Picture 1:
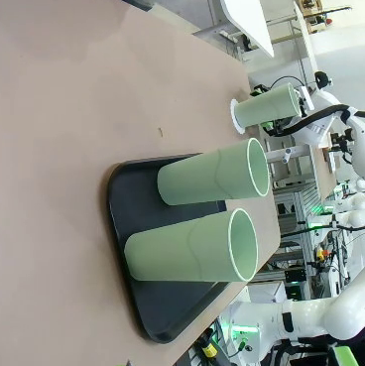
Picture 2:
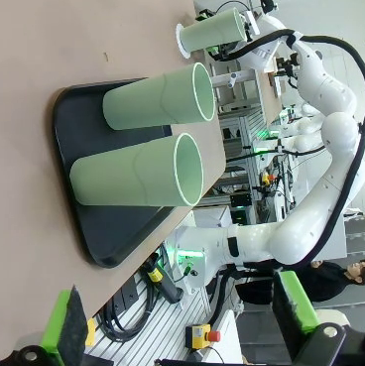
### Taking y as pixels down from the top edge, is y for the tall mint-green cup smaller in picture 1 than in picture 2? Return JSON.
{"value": "no"}

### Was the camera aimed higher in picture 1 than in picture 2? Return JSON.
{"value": "yes"}

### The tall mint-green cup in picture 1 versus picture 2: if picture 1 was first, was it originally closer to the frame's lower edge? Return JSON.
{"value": "yes"}

